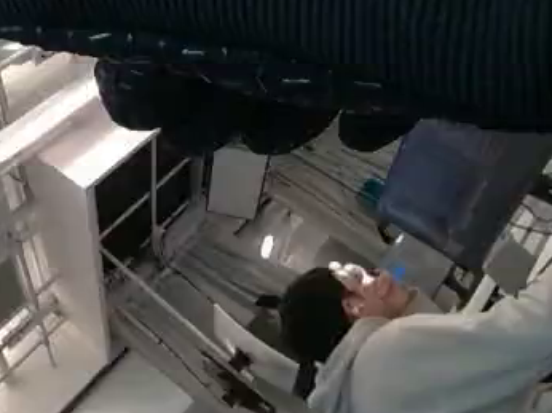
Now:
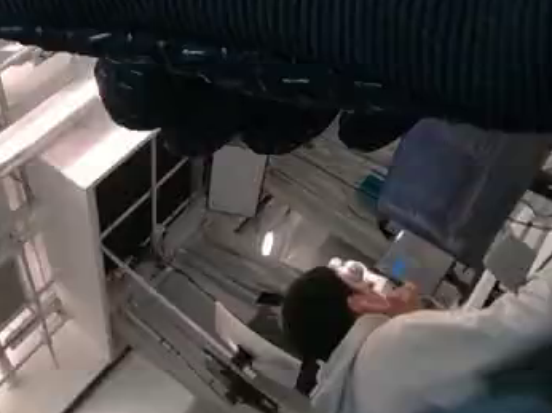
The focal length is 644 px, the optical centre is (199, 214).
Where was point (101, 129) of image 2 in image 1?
[101, 129]
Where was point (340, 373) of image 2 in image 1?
[337, 376]
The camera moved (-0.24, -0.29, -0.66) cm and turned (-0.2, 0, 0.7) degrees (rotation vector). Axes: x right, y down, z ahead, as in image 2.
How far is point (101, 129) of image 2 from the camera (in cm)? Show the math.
Same point in image 1: (101, 129)
Lens distortion: small
Without the rotation = (101, 129) rotated by (0.2, 0, -0.7) degrees = (100, 128)
Shift in x = 100 - 101 = -1 px, too small to triangulate
Depth ~ 351.5 cm
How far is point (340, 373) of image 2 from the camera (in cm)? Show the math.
Same point in image 1: (337, 376)
Lens distortion: small
Without the rotation = (337, 376) rotated by (0.2, 0, -0.7) degrees = (339, 372)
Shift in x = 339 - 340 = -1 px, too small to triangulate
Depth ~ 127.3 cm
